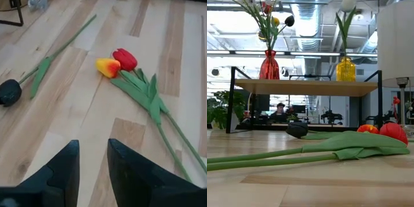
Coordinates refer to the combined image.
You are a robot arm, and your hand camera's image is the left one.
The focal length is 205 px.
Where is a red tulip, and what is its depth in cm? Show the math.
Location: (126, 59)
Edge pixels: (118, 48), (132, 70)
Span in pixels = √((132 − 118)² + (70 − 48)²) = 26 px
Real span ≈ 4.7 cm
Depth = focal length × real span / span in pixels = 205 × 4.7 / 26 = 37.1 cm
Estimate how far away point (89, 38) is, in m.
0.439
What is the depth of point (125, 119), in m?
0.309
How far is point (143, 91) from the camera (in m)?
0.325
